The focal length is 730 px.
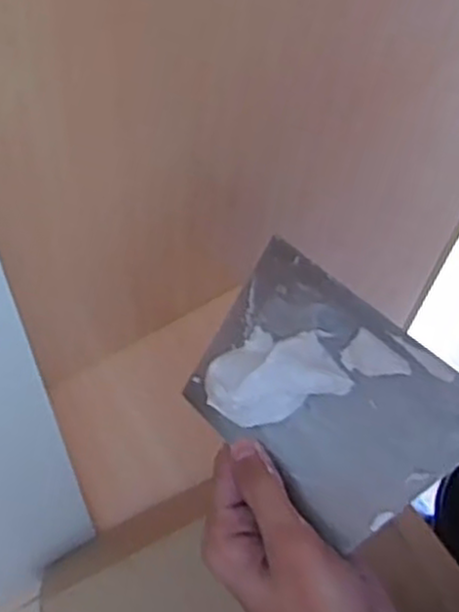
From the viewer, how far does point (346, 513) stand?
1.156ft

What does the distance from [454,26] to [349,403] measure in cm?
35.9

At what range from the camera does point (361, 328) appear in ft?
1.20

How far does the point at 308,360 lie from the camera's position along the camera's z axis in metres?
0.37

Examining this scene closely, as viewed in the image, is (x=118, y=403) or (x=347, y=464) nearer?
(x=347, y=464)

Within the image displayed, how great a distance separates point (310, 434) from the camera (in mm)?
366

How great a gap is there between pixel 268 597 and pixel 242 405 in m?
0.08

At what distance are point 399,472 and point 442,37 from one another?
0.38 m

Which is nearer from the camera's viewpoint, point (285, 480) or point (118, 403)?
point (285, 480)

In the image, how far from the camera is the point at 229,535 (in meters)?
0.35

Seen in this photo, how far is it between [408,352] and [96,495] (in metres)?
0.34

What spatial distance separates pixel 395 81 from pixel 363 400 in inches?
12.80

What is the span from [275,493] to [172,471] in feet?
0.94

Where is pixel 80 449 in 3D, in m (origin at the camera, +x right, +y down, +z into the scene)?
(-0.127, 0.120, 0.624)

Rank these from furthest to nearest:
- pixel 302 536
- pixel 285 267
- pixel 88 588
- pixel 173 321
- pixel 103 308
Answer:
pixel 173 321
pixel 103 308
pixel 88 588
pixel 285 267
pixel 302 536

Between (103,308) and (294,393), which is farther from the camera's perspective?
(103,308)

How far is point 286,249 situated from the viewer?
39.0cm

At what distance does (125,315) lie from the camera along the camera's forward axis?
63.2cm

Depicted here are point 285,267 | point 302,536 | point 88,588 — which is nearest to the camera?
point 302,536

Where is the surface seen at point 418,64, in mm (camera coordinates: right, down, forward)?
(152, -195, 585)

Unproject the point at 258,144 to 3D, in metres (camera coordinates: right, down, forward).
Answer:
(0.022, -0.125, 0.558)

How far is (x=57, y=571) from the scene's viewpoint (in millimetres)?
547

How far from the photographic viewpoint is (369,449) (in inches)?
13.96
